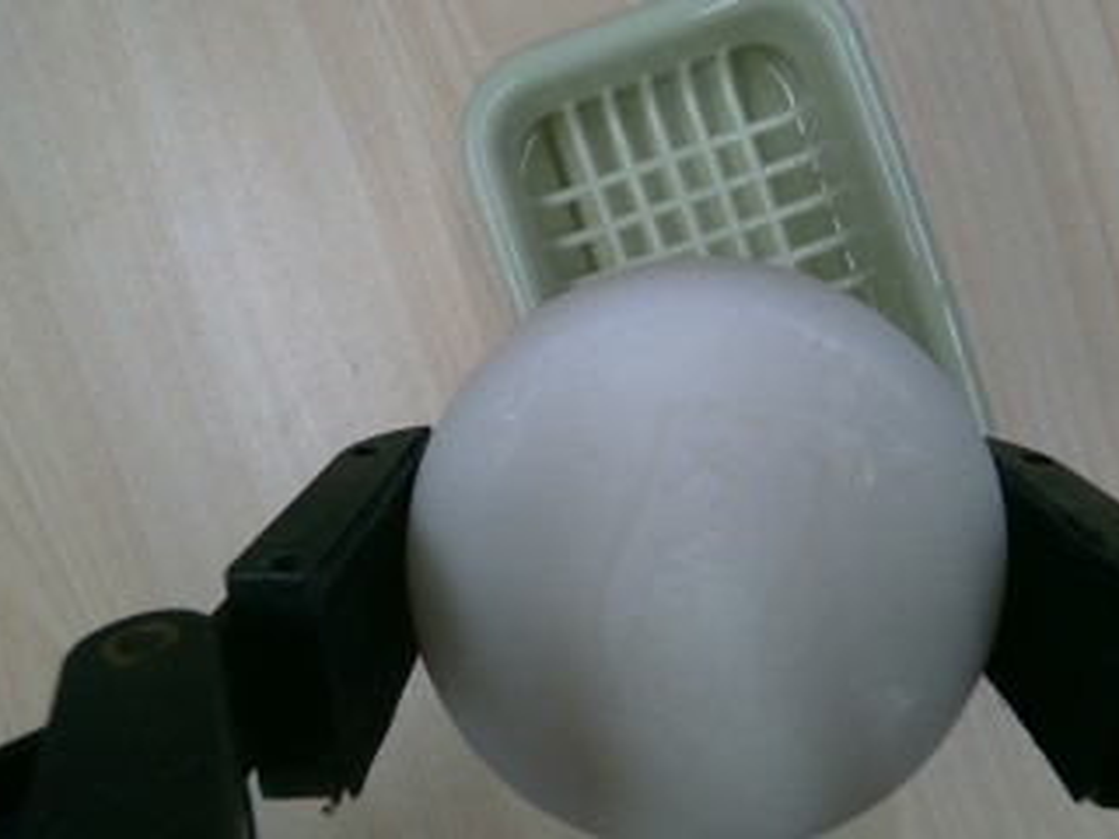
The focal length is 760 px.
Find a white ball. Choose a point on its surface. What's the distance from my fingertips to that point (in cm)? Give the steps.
Where the fingertips would meet: pixel (670, 463), depth: about 11.2 cm
White ball: pixel (708, 561), depth: about 7.0 cm
Forward = object depth - fingertip depth = 7.0 - 11.2 = -4.2 cm
Right of the fingertips: about 0.0 cm
Down from the fingertips: about 0.7 cm
Distance = sqrt(forward^2 + right^2 + down^2) = sqrt((-4.2)^2 + 0.0^2 + 0.7^2) = 4.3 cm
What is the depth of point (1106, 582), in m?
0.07
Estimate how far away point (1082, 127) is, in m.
0.18
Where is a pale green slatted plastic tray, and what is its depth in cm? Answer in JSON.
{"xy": [680, 134], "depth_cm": 16.8}
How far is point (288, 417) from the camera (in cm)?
18.5
